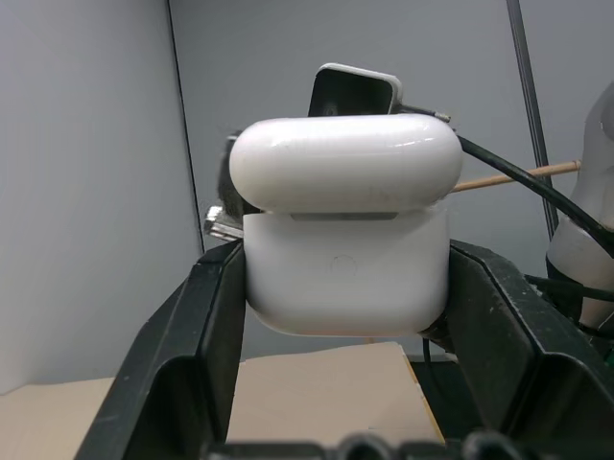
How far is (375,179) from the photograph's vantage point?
0.245ft

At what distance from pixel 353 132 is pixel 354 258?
0.029 metres

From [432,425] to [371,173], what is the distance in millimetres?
434

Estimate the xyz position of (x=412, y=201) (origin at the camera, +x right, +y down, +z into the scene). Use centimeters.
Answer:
(2.2, -0.6, 7.8)

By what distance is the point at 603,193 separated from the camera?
0.239m

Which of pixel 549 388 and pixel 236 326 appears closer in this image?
pixel 549 388

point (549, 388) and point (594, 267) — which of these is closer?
point (549, 388)

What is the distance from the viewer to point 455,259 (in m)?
0.086

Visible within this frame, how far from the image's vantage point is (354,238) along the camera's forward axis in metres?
0.087

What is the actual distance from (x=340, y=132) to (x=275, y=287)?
3.9cm

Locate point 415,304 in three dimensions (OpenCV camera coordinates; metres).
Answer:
(0.025, 0.016, 0.085)

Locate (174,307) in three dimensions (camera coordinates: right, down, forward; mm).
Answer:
(-24, 13, 67)

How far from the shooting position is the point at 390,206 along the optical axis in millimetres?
79

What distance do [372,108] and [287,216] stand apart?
4.65 inches

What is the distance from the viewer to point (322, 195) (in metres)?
0.078

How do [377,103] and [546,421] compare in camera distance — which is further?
[377,103]

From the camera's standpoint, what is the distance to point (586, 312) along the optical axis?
258 millimetres

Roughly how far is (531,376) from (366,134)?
52 mm

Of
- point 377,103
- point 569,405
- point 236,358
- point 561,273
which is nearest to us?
point 569,405

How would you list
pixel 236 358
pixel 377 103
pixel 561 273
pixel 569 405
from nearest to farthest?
1. pixel 569 405
2. pixel 236 358
3. pixel 377 103
4. pixel 561 273

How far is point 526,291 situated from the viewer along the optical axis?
68mm

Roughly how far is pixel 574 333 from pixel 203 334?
0.061m

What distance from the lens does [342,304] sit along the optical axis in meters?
0.087
